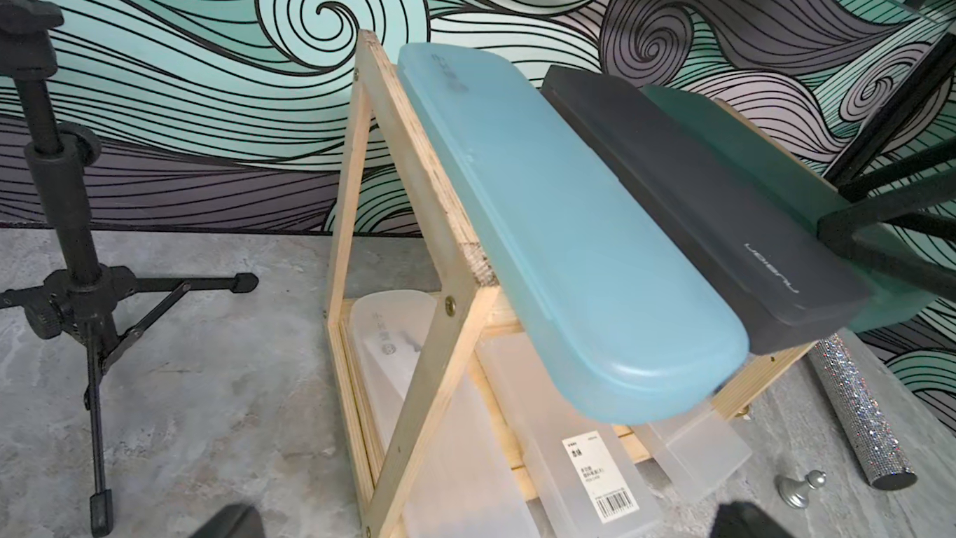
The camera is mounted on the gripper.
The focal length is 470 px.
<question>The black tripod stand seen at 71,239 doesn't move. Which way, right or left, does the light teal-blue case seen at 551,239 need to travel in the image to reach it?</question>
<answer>Left</answer>
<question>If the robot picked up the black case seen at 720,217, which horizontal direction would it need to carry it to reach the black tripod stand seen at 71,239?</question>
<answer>Left</answer>
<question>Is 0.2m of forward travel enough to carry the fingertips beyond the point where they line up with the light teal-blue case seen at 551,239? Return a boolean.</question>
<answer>True</answer>
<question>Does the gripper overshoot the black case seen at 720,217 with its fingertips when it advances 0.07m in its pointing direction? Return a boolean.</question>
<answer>False</answer>
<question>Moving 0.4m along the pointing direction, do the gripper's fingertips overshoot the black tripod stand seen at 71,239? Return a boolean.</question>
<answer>True</answer>
